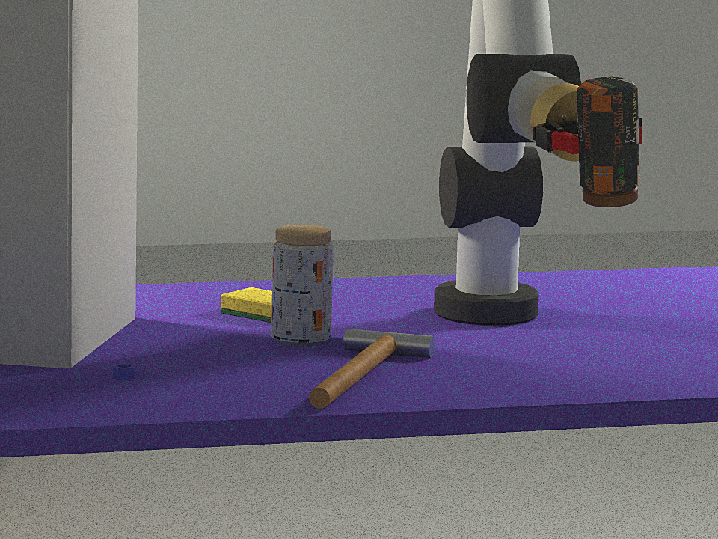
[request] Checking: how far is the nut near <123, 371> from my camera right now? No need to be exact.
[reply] 3.0 m.
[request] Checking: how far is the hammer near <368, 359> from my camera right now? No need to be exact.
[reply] 3.0 m.
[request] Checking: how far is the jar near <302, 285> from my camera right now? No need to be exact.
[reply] 3.2 m.
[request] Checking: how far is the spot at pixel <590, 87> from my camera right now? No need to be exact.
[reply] 2.8 m.
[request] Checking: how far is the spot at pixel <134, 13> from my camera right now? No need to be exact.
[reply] 3.2 m.
